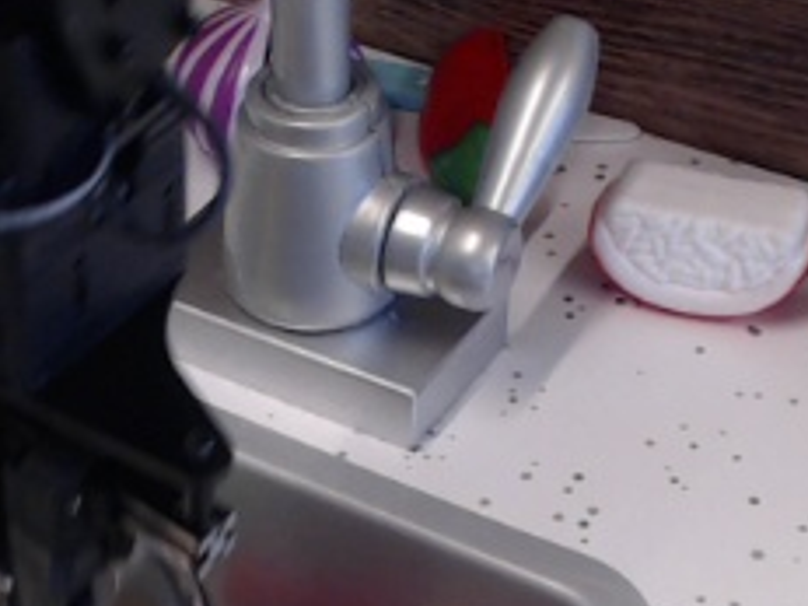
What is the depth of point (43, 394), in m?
0.388
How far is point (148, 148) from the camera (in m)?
0.374
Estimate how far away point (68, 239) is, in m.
0.369
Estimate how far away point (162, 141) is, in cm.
37.7
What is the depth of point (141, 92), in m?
0.354
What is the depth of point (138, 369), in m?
0.392
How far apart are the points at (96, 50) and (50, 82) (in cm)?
1.1
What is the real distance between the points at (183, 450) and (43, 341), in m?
0.032
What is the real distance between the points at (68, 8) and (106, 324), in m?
0.086
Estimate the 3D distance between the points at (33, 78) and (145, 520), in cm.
9.6
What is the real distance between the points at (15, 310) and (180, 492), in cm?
4.9
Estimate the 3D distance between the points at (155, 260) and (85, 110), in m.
0.053
